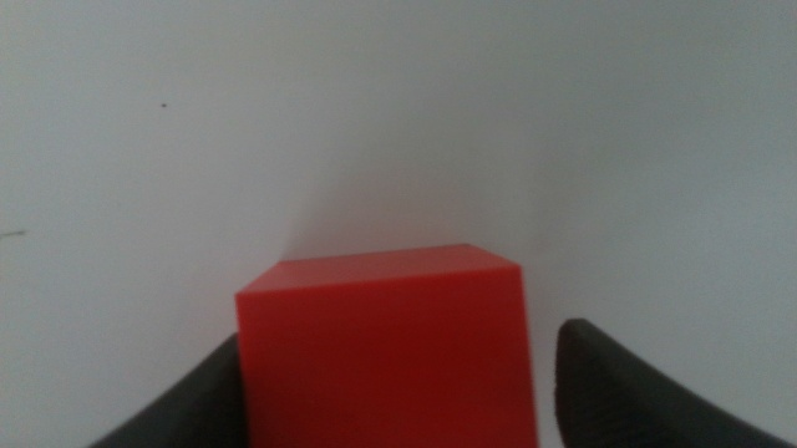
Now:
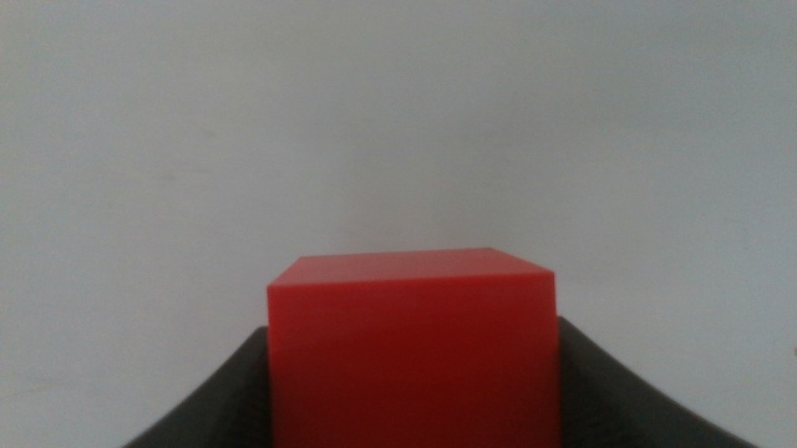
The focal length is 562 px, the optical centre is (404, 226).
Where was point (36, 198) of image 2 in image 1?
out of view
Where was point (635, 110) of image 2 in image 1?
out of view
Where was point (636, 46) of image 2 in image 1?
out of view
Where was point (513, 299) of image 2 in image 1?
moved
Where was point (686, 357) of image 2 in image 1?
out of view
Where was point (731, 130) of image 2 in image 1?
out of view
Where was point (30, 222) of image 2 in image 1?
out of view
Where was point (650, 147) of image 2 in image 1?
out of view
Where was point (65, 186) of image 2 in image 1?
out of view
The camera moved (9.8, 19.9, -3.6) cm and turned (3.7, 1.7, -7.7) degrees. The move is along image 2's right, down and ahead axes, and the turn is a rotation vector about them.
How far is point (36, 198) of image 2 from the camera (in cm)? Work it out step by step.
Match in image 1: out of view, so can't triangulate
Depth by eye ≈ 18.5 cm
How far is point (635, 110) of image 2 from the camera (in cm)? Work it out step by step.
Match in image 1: out of view, so can't triangulate
Depth by eye ≈ 20.0 cm
